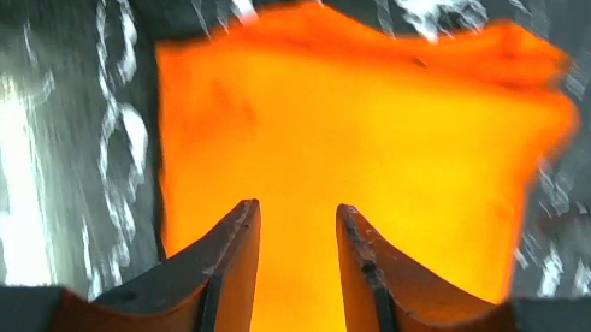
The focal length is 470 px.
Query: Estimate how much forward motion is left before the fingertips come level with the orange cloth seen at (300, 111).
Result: 3.2 in
